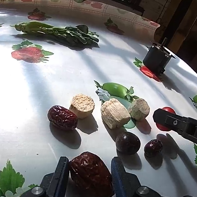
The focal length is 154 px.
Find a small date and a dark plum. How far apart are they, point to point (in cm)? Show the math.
Small date: at (153, 147), depth ≈ 16.2 cm
Dark plum: at (128, 143), depth ≈ 15.1 cm
Offset in the image plane ≈ 3.4 cm
Depth offset = 16.2 − 15.1 = 1.1 cm
Distance = √(offset in the image plane² + depth offset²) = √(3.4² + 1.1²) = 3.6 cm
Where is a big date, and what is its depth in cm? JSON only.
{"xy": [92, 175], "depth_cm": 11.2}
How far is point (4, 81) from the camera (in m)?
0.17
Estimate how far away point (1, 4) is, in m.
0.34
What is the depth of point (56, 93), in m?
0.19
